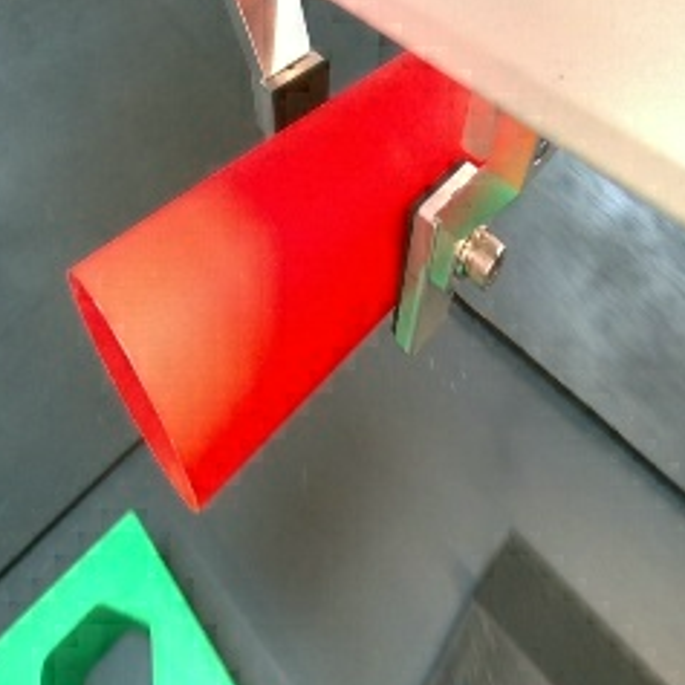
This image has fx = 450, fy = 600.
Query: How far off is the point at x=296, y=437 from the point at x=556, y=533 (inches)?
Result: 7.2 inches
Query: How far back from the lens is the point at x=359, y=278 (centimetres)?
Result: 12.4 centimetres
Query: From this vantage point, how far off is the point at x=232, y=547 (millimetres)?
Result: 279 millimetres
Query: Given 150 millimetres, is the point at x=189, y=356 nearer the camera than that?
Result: yes
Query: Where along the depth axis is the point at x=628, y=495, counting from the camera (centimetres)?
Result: 32.5 centimetres
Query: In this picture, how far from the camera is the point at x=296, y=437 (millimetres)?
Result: 318 millimetres
